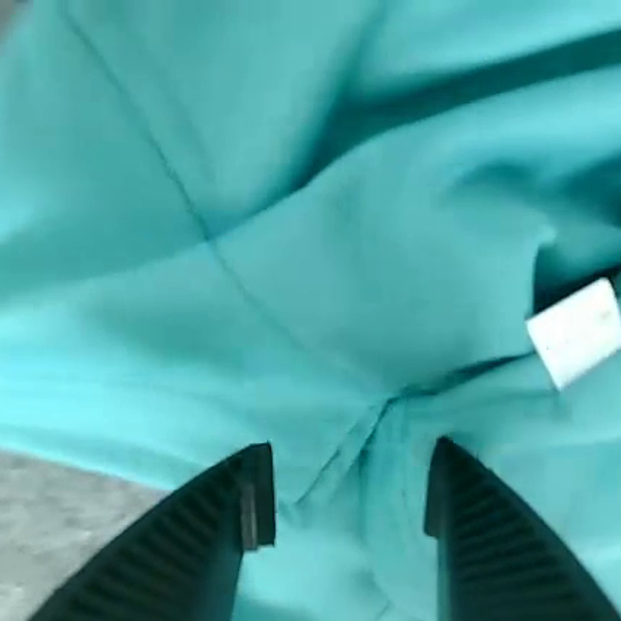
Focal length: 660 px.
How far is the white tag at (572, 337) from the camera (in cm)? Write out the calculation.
Real span ≈ 1.9 cm
Opposite edges: (539, 357), (620, 311)
Apparent span = √((620 - 539)² + (357 - 311)²) = 93 px
Depth = focal length × real span / apparent span = 660 × 1.9 / 93 = 13.5 cm
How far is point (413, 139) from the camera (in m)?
0.127
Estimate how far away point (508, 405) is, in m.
0.137
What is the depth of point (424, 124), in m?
0.126
